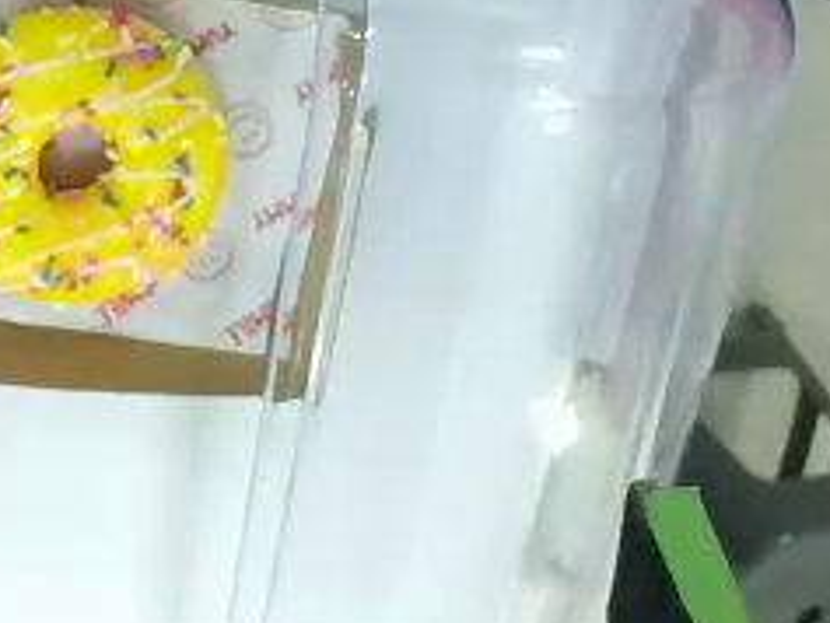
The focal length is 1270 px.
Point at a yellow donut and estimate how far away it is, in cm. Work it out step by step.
Position in the image: (75, 131)
Edges: (71, 8), (71, 302)
Apparent size = 302 - 8 = 294 px
Physical size ≈ 8.9 cm
Distance = focal length × physical size / apparent size = 1270 × 8.9 / 294 = 38.4 cm
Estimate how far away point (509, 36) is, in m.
0.402
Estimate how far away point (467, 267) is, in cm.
43.1
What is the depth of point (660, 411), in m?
0.431
